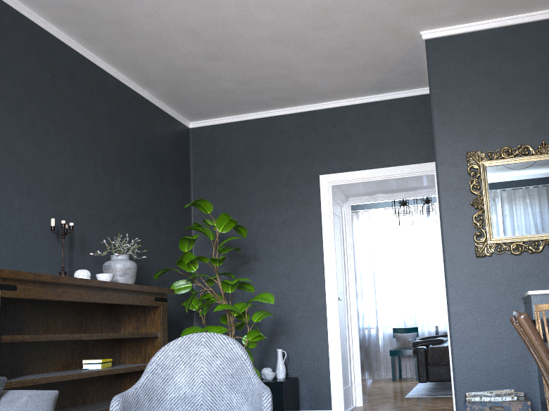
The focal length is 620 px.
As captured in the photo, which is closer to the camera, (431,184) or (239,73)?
(239,73)

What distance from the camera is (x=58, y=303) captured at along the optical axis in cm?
416

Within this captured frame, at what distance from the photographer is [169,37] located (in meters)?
4.73

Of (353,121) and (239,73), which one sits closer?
(239,73)

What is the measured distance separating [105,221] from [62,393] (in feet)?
4.48

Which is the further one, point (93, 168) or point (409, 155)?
point (409, 155)

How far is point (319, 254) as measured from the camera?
589 cm

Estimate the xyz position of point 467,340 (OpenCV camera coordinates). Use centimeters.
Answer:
(135, 94, 427)

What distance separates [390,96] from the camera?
5948 millimetres

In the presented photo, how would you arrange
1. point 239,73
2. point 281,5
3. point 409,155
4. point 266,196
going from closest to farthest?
point 281,5, point 239,73, point 409,155, point 266,196

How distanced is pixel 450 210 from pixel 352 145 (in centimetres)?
172

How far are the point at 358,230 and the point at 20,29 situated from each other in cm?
715

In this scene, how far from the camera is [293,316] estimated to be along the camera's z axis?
586 cm

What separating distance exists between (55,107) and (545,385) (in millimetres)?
3637

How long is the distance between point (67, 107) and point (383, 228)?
6.66 meters

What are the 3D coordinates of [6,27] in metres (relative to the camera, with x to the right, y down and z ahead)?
(-1.69, -1.12, 4.08)

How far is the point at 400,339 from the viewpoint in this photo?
961 centimetres

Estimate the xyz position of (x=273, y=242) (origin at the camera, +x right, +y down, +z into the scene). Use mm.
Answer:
(-9, 363, 6055)

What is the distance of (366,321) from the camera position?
1017 cm

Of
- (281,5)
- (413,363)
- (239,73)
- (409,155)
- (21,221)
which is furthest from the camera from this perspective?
(413,363)

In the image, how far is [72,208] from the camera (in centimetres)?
451

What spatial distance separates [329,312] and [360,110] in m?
1.95

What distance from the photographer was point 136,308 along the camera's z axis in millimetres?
4825
